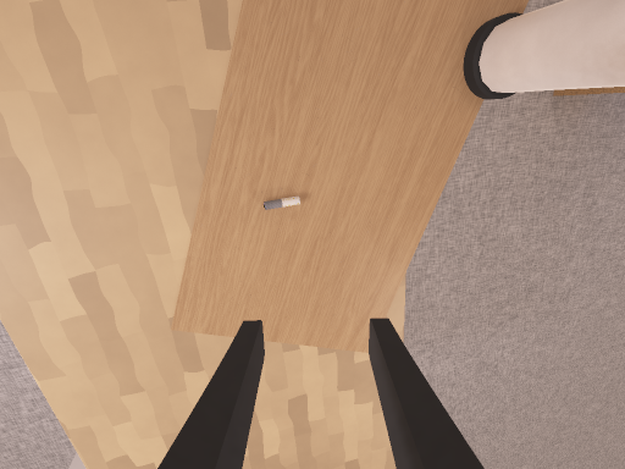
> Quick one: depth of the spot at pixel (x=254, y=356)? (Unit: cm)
approximately 10.2 centimetres
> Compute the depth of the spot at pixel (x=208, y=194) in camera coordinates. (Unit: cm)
approximately 36.7 centimetres
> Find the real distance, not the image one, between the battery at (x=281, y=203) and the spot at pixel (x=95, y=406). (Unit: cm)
approximately 39.3 centimetres
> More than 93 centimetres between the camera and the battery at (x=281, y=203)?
no
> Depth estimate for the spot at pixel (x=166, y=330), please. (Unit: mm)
approximately 420 millimetres
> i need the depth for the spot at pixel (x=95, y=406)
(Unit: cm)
approximately 43.9 centimetres
